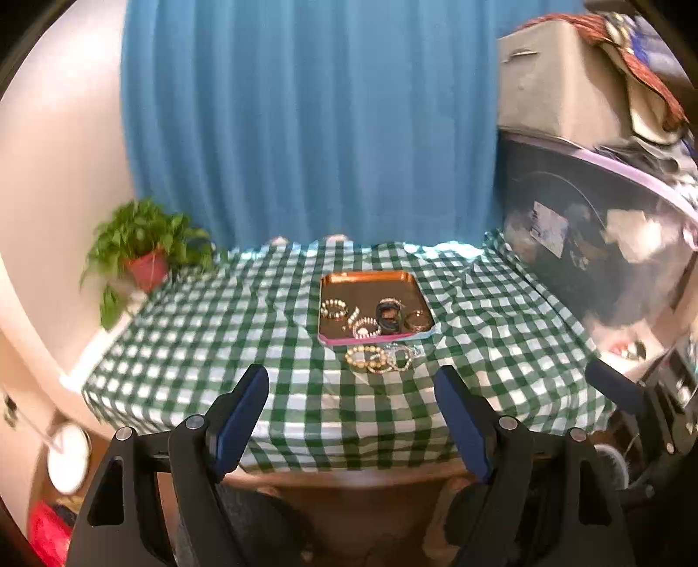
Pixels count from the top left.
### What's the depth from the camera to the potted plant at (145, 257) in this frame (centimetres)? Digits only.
61.5

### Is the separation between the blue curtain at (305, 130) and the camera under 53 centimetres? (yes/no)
No

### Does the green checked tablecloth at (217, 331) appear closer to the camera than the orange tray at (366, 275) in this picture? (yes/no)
Yes

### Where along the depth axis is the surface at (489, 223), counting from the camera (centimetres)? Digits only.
85.2

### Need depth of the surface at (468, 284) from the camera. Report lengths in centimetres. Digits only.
70.4

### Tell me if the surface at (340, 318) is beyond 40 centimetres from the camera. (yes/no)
Yes

